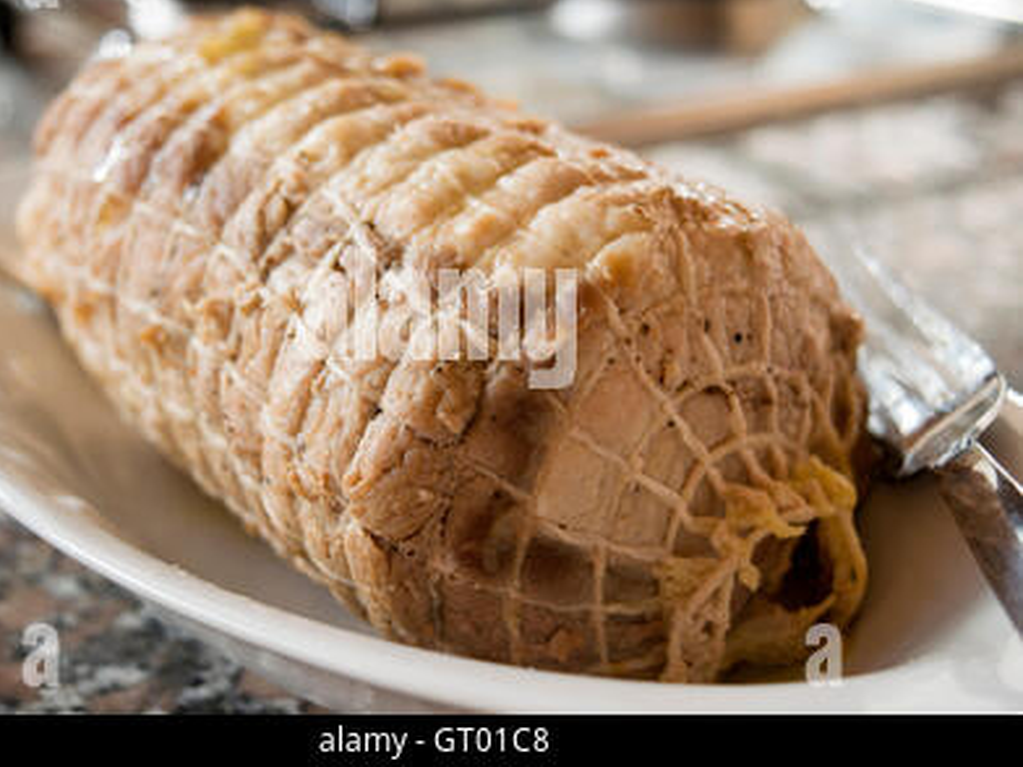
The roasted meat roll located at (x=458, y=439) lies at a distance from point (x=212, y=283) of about 3.3 inches.
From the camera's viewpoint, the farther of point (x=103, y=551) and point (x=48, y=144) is point (x=48, y=144).
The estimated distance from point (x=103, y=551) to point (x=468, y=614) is 3.0 inches.
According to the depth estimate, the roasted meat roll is 14.8 inches from the camera.
